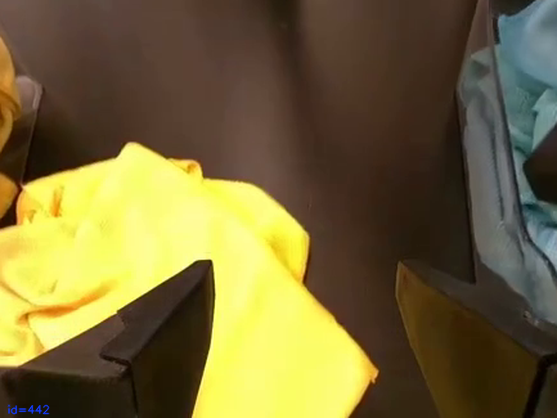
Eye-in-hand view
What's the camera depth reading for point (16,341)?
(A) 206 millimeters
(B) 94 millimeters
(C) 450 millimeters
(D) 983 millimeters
A
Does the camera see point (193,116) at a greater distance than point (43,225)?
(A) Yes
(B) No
A
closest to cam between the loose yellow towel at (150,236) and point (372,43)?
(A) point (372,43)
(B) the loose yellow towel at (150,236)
B
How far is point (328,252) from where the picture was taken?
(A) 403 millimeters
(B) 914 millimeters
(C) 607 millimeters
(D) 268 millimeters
D
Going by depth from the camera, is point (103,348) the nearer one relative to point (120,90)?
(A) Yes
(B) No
A
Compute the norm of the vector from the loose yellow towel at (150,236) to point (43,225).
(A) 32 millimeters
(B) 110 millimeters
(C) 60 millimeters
C
